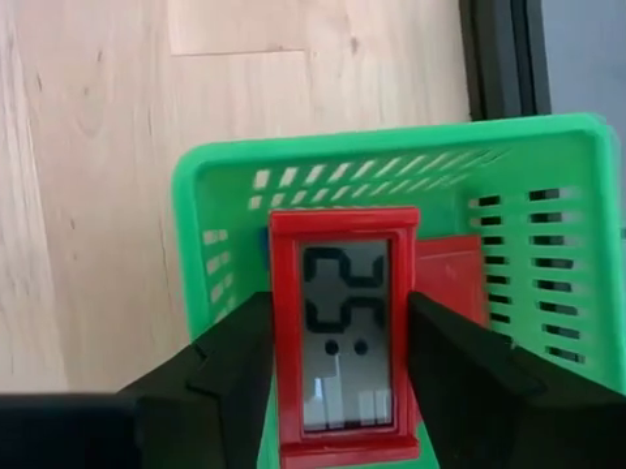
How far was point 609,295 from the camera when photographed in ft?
0.389

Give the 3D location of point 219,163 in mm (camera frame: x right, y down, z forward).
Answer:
(-21, -16, 92)

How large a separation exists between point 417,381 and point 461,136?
0.059 meters

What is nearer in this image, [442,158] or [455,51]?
[442,158]

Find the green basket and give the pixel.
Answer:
[214,235]

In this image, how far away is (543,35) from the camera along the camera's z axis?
168 mm

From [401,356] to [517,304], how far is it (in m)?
0.065

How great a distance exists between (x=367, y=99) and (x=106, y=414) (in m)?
0.149

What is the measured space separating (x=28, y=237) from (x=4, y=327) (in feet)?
0.099

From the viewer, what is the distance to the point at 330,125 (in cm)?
15.9

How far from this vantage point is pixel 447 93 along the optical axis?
0.557ft

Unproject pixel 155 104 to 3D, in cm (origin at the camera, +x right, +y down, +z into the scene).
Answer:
(-5.5, -4.5, 14.5)

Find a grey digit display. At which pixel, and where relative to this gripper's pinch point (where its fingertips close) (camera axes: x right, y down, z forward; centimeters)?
(342,340), offset (0.1, 0.6, -0.8)

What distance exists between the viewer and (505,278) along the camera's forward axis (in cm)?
15.1

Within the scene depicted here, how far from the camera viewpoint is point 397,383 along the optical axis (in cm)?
10.2

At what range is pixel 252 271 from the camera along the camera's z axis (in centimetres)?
14.9

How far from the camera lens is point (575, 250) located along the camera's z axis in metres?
0.125

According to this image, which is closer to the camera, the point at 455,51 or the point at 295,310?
the point at 295,310

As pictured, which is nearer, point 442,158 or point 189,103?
point 442,158
